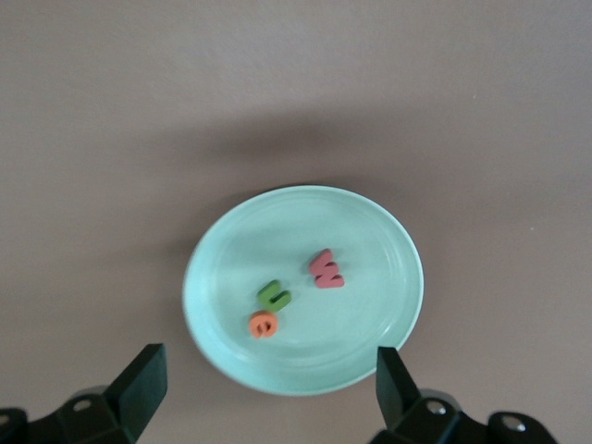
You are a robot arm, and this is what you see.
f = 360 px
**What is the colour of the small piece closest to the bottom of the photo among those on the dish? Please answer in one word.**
Orange

**Of the surface at x=568, y=377 and the pale green plate at x=370, y=324, which is a longer way from the camera?**
The surface at x=568, y=377, I'd say.

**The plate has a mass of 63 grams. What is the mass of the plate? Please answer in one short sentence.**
The plate has a mass of 63 grams.

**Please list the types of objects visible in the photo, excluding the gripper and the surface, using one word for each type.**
Plate, letters

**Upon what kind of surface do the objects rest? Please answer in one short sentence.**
They rest on a plain, smooth, greyish-beige surface.

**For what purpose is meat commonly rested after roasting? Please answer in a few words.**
To retain its juices

**Please tell me the depth of the surface at x=501, y=215 as seen from the camera.**
Maybe 30.9 centimeters.

